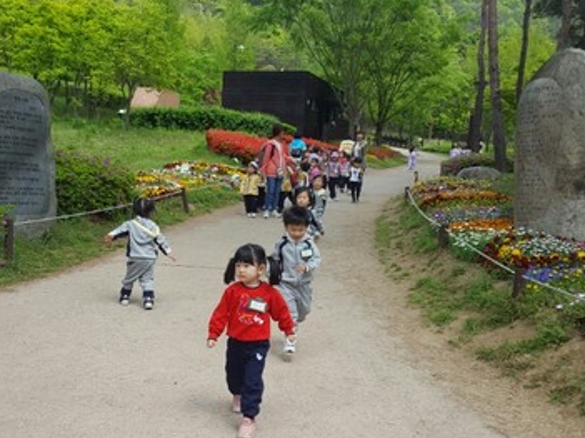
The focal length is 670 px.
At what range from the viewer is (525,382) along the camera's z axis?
6.37m

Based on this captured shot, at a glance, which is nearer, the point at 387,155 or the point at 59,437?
the point at 59,437

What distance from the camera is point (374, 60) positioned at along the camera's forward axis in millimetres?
40333

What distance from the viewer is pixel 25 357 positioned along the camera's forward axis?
19.9 feet

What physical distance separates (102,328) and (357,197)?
13834 mm

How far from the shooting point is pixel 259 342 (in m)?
4.91

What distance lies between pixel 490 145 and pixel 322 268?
6155cm

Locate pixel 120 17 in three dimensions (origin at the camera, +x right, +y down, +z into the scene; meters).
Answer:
(-8.81, -10.34, 34.04)

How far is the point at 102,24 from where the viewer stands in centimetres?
3381

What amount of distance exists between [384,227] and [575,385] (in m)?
9.30

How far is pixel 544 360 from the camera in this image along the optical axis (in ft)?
21.5

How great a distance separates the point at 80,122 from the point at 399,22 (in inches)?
742

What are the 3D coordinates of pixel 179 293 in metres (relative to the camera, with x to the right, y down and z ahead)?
(-1.51, 1.00, 8.86)

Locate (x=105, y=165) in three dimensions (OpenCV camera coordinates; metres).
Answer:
(-3.76, -1.08, 13.36)

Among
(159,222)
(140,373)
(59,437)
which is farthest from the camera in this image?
(159,222)

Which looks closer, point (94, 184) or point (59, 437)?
point (59, 437)

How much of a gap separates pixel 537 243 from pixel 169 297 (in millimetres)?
5201

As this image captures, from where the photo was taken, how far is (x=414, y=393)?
5.99 m

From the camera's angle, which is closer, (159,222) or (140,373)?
(140,373)

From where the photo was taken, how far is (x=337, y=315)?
335 inches

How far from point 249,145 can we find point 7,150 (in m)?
15.4

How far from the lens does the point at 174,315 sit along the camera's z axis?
307 inches

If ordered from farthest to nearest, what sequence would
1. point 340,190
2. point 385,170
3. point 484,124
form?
point 484,124
point 385,170
point 340,190
